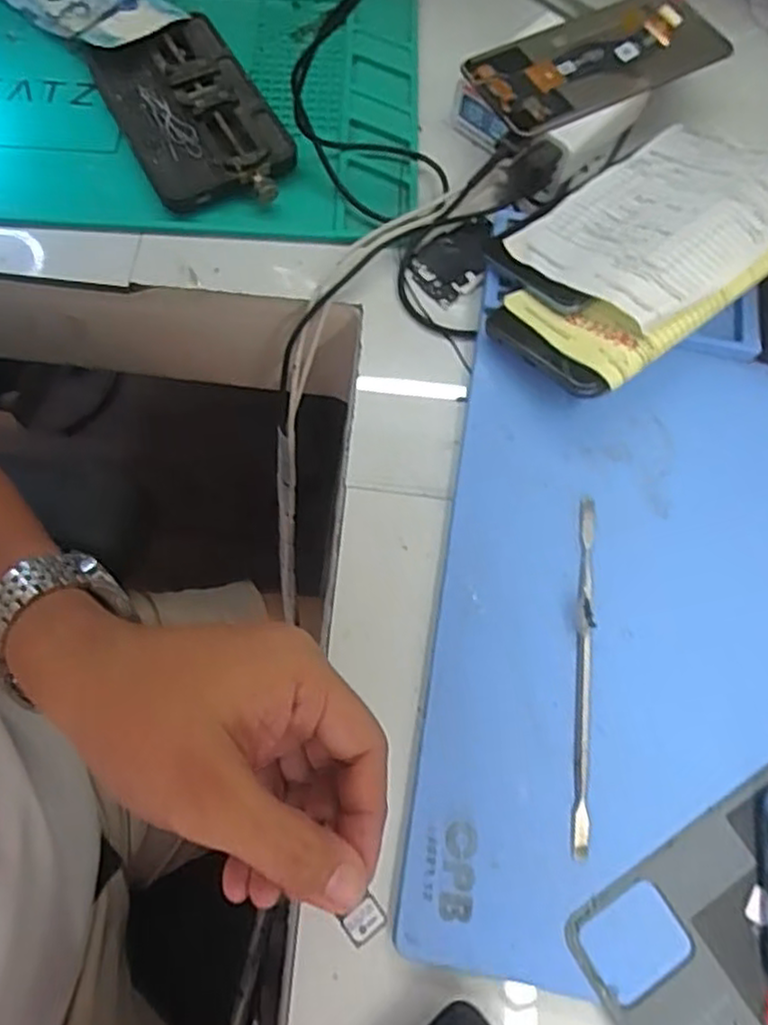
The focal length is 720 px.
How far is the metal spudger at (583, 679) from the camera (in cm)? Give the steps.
Edge pixels: (590, 498), (579, 860)
Real size ≈ 16.7 cm
Size in pixels = √((590 - 579)² + (860 - 498)²) = 362 px
Distance = focal length × real size / size in pixels = 720 × 16.7 / 362 = 33.2 cm
